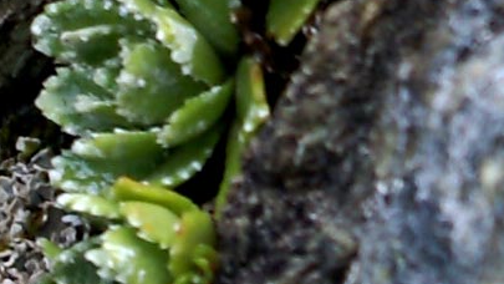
Prompt: need distance the point at (303, 179) to the green leaf @ (244, 120)
Response: Roughly 10 mm.

Prompt: How far does the green leaf @ (244, 120) lie from the point of view of this shot?
Response: Roughly 147 mm.

Prompt: Tell me by how much the point at (229, 105) is farther from the camera than the point at (474, 183).
Response: Roughly 31 mm.

Prompt: What is the distance between the camera and the point at (303, 179)?
Response: Roughly 139 mm.

Prompt: Estimate the true distance between the point at (498, 31) and the point at (229, 105).
Response: Roughly 36 mm.

Prompt: Need depth of the point at (498, 31) from the camera.
Response: Roughly 123 mm.

